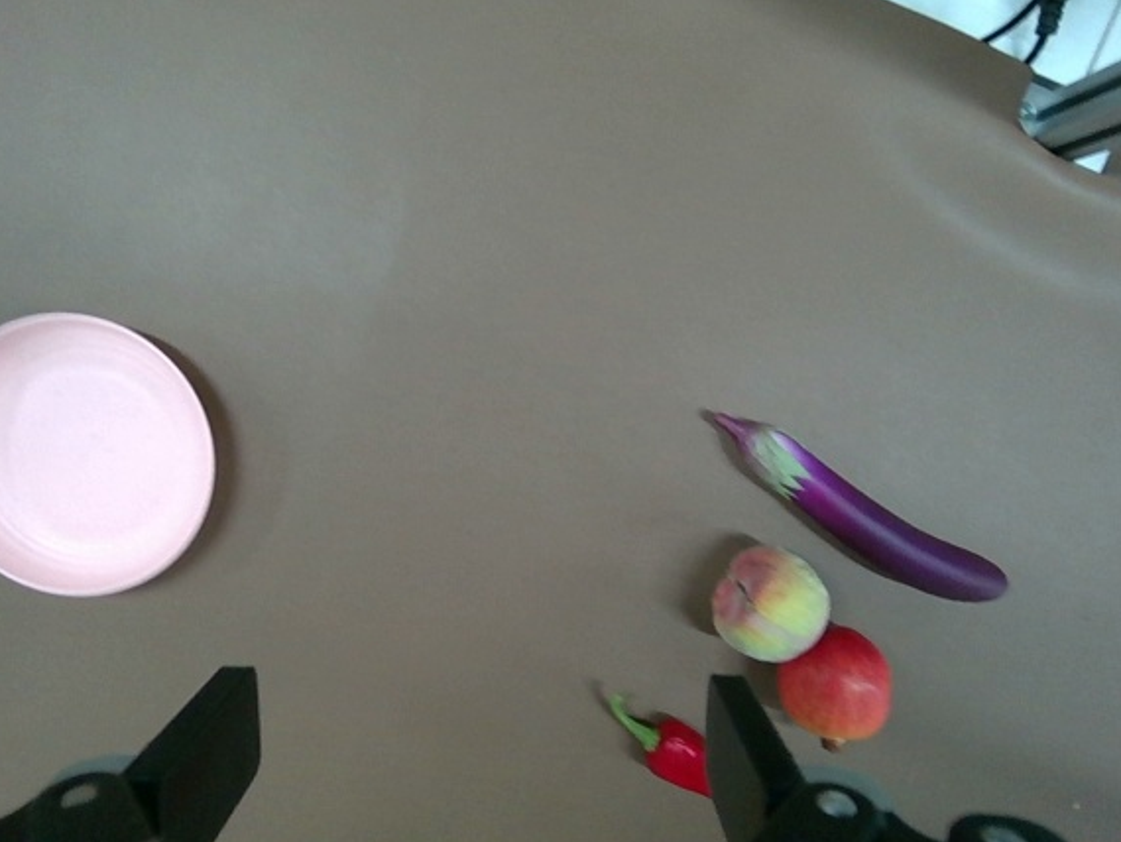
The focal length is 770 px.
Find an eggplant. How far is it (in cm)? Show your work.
Pixel: (872, 534)
Opposite edges: (734, 442), (985, 599)
Apparent size = sqrt((985 - 734)**2 + (599 - 442)**2) = 296 px
Physical size ~ 22.3 cm
Distance from the camera = focal length * physical size / apparent size = 770 * 22.3 / 296 = 58.0 cm
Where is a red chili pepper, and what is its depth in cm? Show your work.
Pixel: (671, 744)
Opposite edges: (649, 767), (674, 718)
Apparent size = sqrt((674 - 649)**2 + (767 - 718)**2) = 55 px
Physical size ~ 4.0 cm
Distance from the camera = focal length * physical size / apparent size = 770 * 4.0 / 55 = 56.0 cm
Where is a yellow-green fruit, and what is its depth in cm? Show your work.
Pixel: (771, 602)
Opposite edges: (722, 581), (822, 631)
Apparent size = sqrt((822 - 722)**2 + (631 - 581)**2) = 112 px
Physical size ~ 7.4 cm
Distance from the camera = focal length * physical size / apparent size = 770 * 7.4 / 112 = 50.9 cm
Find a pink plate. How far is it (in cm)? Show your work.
Pixel: (67, 435)
Opposite edges: (69, 313), (69, 595)
Apparent size = 595 - 313 = 282 px
Physical size ~ 19.9 cm
Distance from the camera = focal length * physical size / apparent size = 770 * 19.9 / 282 = 54.3 cm
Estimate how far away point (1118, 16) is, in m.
0.538
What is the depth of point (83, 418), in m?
0.544
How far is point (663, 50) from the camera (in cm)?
53.5
